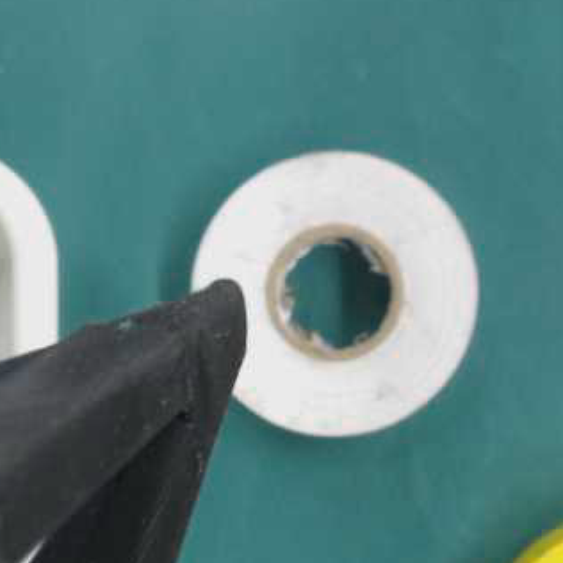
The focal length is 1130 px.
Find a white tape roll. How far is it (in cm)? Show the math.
Position in the image: (332, 196)
Opposite edges: (291, 160), (392, 422)
Size in the image = sqrt((392 - 291)**2 + (422 - 160)**2) = 281 px
Actual size ~ 7.6 cm
Depth = focal length * actual size / size in the image = 1130 * 7.6 / 281 = 30.6 cm
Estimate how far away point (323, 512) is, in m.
0.32
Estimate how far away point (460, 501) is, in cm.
32.2
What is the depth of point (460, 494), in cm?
32.2
